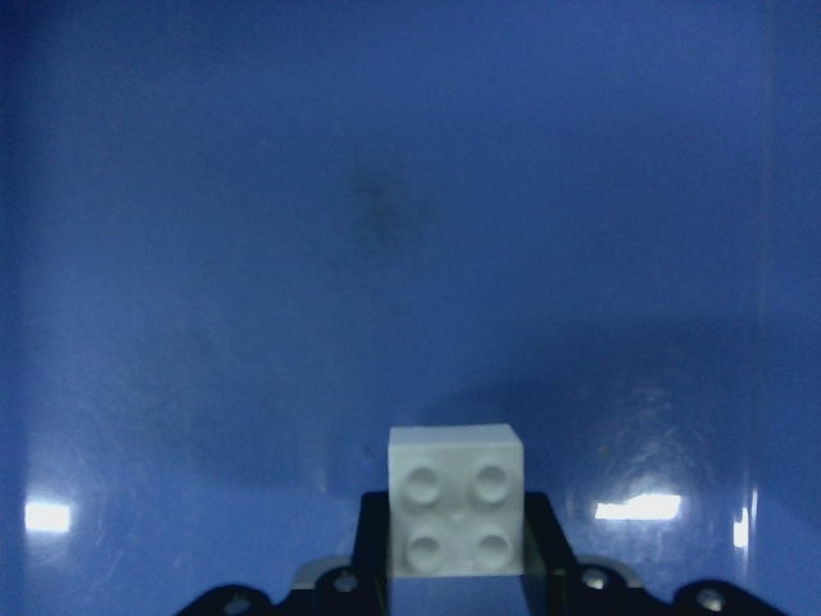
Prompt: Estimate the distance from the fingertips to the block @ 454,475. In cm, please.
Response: ~2.3 centimeters

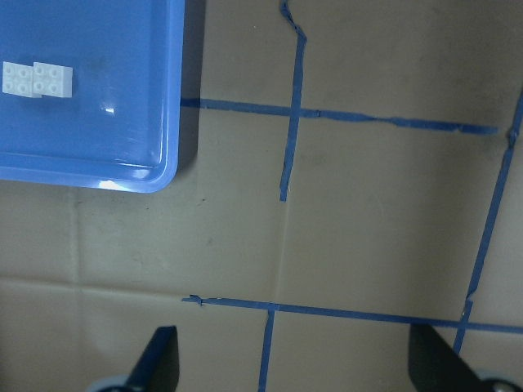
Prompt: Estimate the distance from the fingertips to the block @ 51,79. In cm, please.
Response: ~37.7 centimeters

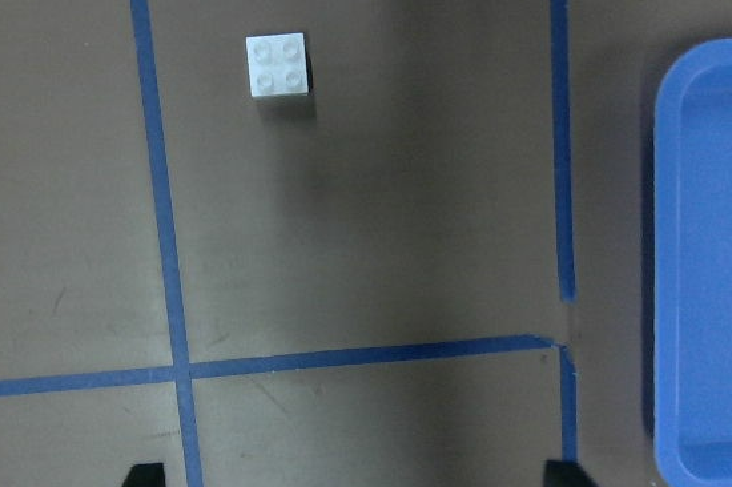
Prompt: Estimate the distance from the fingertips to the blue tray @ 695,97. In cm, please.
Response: ~31.2 centimeters

